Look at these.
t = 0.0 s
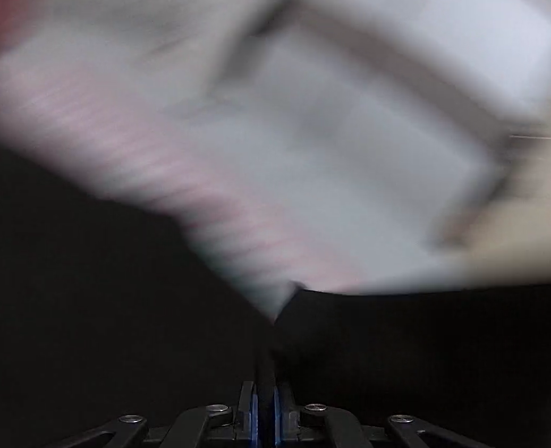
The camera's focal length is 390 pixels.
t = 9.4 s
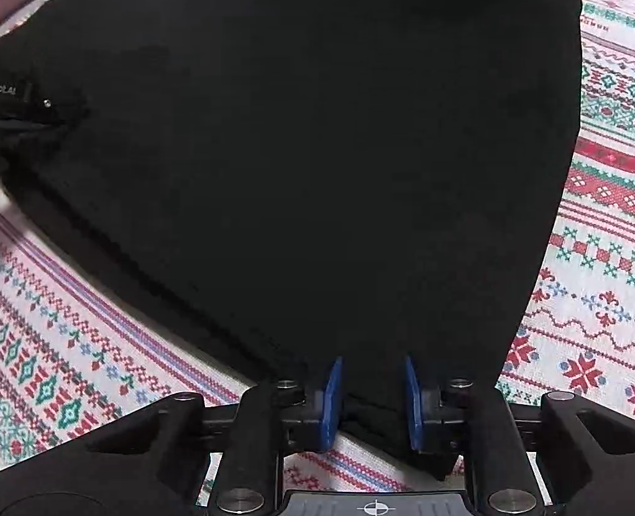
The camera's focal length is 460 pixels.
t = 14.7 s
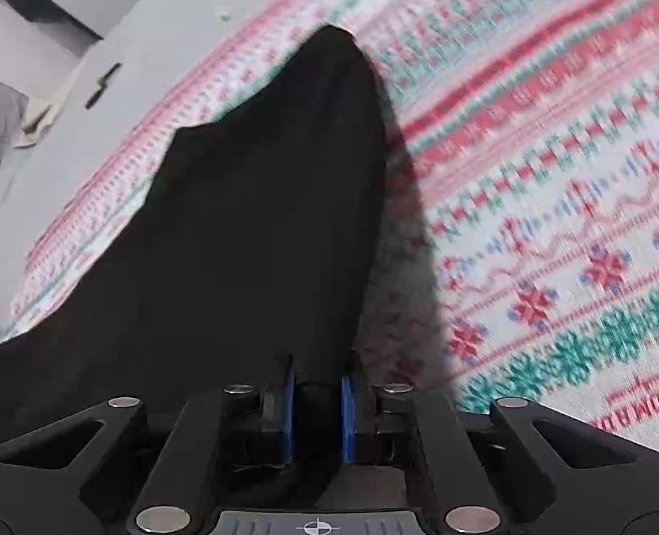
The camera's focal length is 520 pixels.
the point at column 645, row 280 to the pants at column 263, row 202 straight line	21 cm
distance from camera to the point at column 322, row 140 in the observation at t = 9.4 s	22 cm
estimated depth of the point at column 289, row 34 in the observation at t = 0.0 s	222 cm
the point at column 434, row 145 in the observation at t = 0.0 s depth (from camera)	194 cm
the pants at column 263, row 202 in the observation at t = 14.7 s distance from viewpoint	30 cm
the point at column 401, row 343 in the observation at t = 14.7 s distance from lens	21 cm
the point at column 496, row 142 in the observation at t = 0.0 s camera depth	181 cm
